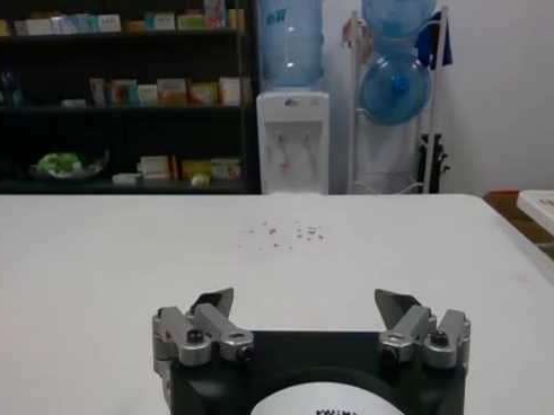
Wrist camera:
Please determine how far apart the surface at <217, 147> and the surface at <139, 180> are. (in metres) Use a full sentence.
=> distance from the surface at <217, 147> to the surface at <139, 180> is roughly 0.430 metres
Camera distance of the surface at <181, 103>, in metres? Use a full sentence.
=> The depth of the surface at <181, 103> is 1.811 metres.
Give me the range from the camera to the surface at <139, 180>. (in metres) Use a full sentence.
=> The surface at <139, 180> sits 1.886 metres from the camera.
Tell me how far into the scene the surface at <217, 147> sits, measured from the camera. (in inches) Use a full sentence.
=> The surface at <217, 147> is at a depth of 77.3 inches.
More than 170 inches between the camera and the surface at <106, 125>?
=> No
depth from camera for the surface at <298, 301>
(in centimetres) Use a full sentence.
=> The depth of the surface at <298, 301> is 37.0 centimetres.
